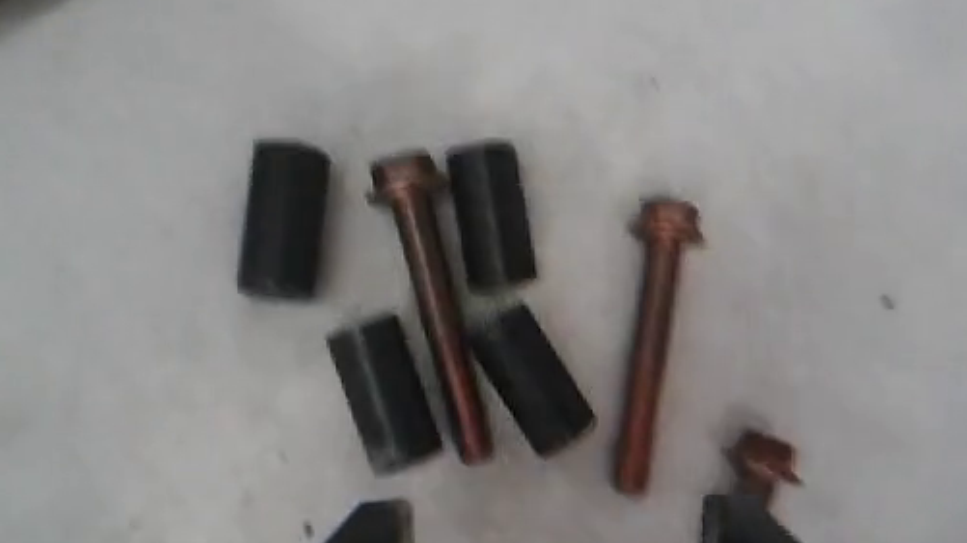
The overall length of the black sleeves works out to four centimetres.
